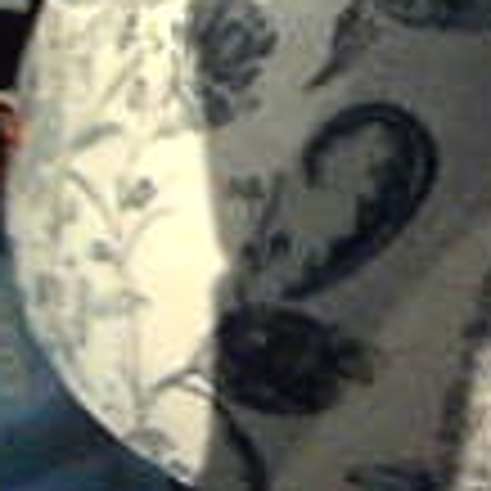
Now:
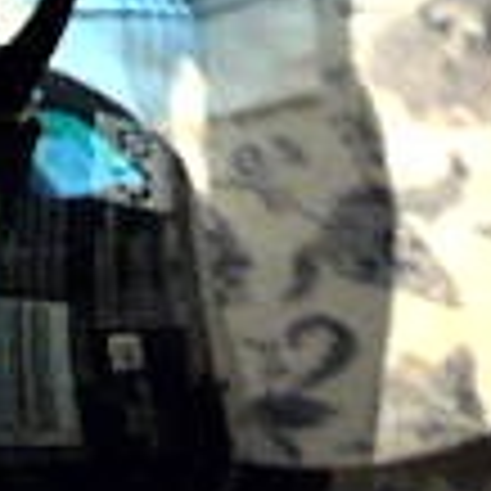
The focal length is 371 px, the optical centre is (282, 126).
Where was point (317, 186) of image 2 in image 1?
out of view
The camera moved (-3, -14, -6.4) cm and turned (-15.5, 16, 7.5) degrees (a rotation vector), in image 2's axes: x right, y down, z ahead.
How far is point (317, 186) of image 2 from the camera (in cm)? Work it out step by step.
In image 1: out of view, so can't triangulate
Estimated depth ~ 17.7 cm
